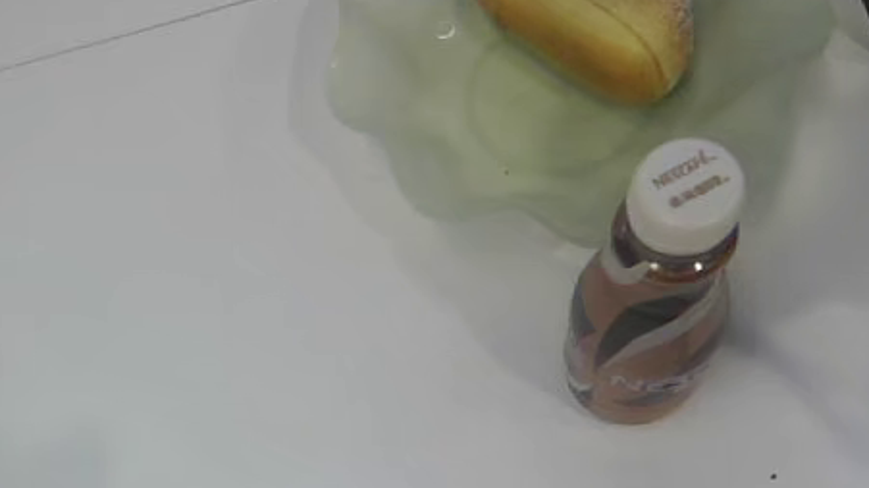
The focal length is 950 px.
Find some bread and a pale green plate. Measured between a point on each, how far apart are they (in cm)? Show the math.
Bread: pixel (586, 14), depth ≈ 43.3 cm
Pale green plate: pixel (411, 130), depth ≈ 46.9 cm
Offset across the image ≈ 8.7 cm
Depth offset = 46.9 - 43.3 = 3.6 cm
Total distance = sqrt(offset across the image^2 + depth offset^2) = sqrt(8.7^2 + 3.6^2) = 9.4 cm
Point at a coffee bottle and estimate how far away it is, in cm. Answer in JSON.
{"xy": [658, 298], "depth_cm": 31.3}
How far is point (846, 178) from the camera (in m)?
0.44
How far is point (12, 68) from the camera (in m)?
0.56
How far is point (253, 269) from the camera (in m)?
0.48
